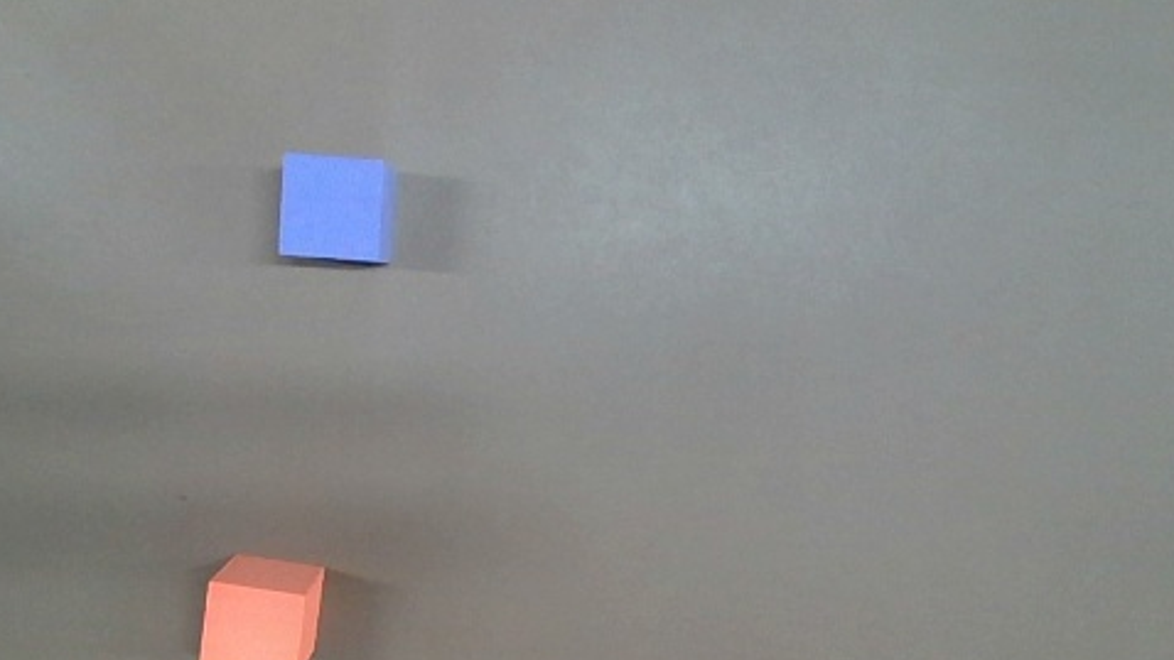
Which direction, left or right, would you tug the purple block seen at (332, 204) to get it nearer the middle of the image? Right
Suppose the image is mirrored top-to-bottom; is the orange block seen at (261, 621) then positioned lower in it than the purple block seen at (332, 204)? No
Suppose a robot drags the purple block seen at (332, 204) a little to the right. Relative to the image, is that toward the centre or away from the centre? Toward the centre
